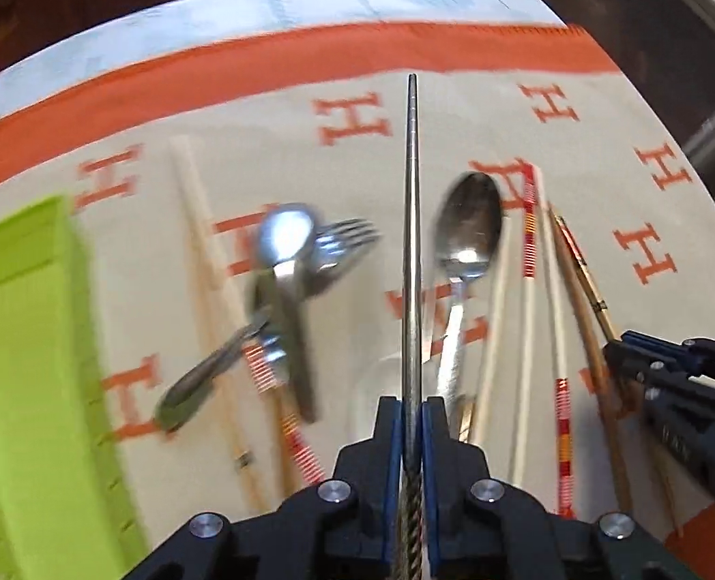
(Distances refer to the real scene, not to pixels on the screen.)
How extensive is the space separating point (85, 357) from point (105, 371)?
0.025 metres

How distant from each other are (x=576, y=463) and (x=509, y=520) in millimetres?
172

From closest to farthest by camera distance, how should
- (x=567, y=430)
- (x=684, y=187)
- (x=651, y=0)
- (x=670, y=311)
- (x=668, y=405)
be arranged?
1. (x=668, y=405)
2. (x=567, y=430)
3. (x=670, y=311)
4. (x=684, y=187)
5. (x=651, y=0)

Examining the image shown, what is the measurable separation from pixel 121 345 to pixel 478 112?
0.941 ft

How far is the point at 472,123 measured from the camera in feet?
0.925

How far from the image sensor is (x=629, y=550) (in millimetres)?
47

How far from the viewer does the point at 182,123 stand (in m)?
0.262

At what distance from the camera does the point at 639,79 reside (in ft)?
1.952

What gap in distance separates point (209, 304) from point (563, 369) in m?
0.198

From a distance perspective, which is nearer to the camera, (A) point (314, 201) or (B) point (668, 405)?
(B) point (668, 405)

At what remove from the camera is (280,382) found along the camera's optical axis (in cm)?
19.9

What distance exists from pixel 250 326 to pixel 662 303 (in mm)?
268

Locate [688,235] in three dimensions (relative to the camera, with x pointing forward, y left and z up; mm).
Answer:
(263, -268, 47)

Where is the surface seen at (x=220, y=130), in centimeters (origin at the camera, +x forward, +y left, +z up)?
(26.0, 9.5, 10.7)

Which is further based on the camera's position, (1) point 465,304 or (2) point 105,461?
(1) point 465,304

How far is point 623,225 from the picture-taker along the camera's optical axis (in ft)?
0.854

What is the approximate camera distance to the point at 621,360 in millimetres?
201

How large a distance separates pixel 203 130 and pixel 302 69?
91 millimetres

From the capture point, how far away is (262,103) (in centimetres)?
27.2

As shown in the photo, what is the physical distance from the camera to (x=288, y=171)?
0.822 ft

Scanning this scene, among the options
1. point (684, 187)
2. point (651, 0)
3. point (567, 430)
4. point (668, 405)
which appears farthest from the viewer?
point (651, 0)

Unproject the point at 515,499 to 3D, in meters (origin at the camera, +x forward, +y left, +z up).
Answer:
(0.066, -0.028, -0.039)

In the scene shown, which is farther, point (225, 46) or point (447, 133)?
point (225, 46)
